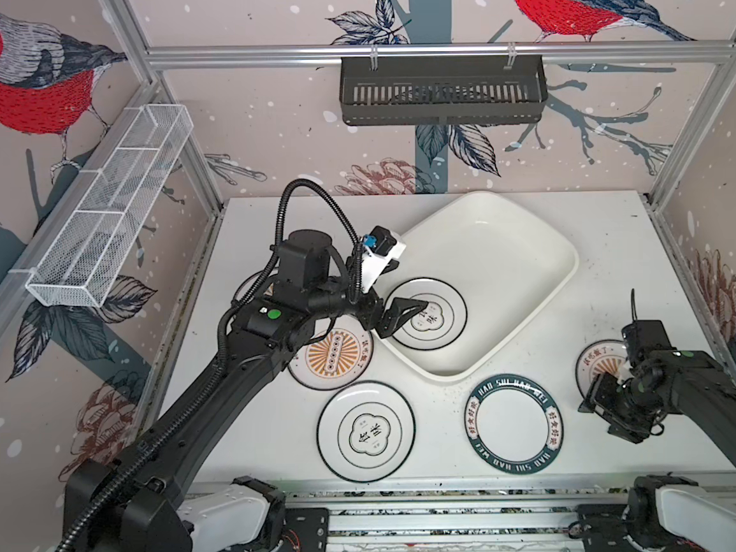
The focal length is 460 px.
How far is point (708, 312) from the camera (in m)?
1.063
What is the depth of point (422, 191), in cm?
126.3
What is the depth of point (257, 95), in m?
1.043
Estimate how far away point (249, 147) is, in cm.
114.3
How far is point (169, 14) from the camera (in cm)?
91.2
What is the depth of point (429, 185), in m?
1.258
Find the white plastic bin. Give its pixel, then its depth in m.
(510, 268), 1.094 m
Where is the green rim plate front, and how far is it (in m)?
(513, 423), 0.861 m
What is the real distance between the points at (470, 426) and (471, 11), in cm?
79.6
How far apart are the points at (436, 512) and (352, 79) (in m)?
0.826
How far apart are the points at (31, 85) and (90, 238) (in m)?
0.245
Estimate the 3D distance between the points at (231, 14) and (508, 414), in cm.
93.6
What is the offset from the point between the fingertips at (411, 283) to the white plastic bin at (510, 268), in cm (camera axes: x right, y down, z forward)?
23.3, -0.3, 34.8
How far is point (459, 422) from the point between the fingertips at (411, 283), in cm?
30.6
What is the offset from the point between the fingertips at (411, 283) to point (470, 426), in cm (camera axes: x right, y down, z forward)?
10.9, 27.1, 10.3
